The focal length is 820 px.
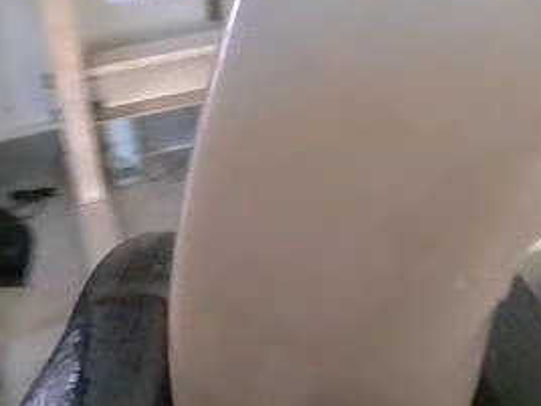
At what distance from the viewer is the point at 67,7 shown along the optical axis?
85.3 cm

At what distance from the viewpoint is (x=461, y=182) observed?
0.069 metres

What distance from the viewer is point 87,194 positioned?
1.072m

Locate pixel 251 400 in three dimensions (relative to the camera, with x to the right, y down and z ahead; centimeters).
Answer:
(-0.1, 1.4, 5.7)

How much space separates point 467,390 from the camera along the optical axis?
2.33 inches

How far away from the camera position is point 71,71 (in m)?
0.907

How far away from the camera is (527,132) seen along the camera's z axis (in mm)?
67

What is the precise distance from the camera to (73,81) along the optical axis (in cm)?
91.7

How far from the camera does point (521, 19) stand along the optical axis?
6.4 cm

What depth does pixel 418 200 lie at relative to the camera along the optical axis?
6.9 cm
